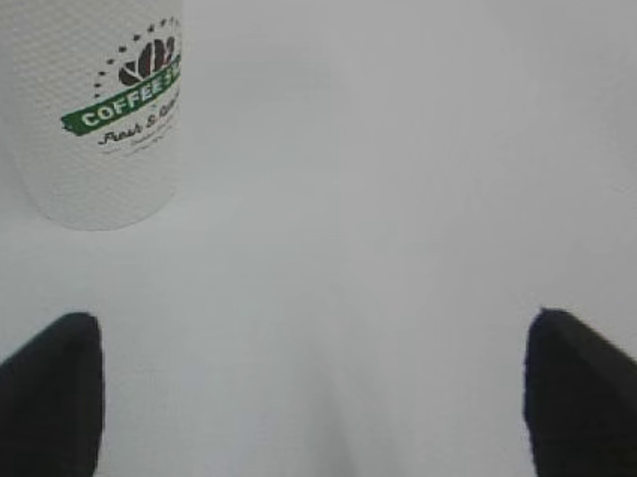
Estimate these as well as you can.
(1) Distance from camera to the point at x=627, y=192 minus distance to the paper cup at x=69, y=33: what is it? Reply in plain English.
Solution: The gap is 101mm.
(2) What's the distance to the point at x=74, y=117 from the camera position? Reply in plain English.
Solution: It's roughly 229mm from the lens.
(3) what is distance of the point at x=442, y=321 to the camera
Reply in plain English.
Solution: The depth is 256mm.
